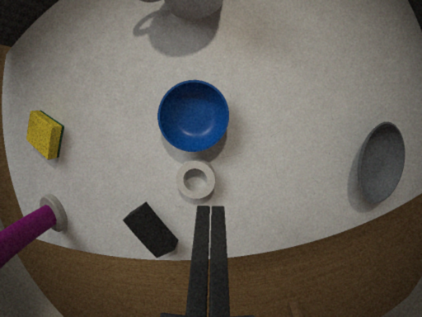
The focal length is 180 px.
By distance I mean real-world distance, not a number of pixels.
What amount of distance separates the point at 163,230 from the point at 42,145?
27.8 centimetres

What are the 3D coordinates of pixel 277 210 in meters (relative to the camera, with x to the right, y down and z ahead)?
(0.101, 0.080, 0.250)

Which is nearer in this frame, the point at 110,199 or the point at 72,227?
the point at 110,199

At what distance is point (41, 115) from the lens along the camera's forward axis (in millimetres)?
229

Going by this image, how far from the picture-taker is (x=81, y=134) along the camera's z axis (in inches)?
9.80

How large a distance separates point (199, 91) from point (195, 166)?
9.6cm

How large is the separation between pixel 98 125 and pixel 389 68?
21.38 inches

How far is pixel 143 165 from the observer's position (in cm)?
25.1

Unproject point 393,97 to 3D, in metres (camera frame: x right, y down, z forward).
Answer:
(0.349, -0.118, 0.197)

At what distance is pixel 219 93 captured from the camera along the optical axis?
0.652 ft

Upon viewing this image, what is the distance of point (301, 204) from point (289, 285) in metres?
1.615

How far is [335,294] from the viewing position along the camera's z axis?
1277 mm

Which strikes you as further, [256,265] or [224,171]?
[256,265]

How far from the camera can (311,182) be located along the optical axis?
0.239m

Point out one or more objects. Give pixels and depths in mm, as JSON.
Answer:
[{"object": "sponge", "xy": [44, 134], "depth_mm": 222}, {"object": "bowl", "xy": [193, 116], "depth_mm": 229}, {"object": "box", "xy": [151, 230], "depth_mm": 238}]

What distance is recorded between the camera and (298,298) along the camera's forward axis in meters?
1.289

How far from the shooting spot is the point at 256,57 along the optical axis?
8.35 inches

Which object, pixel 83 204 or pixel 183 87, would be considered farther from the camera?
pixel 83 204
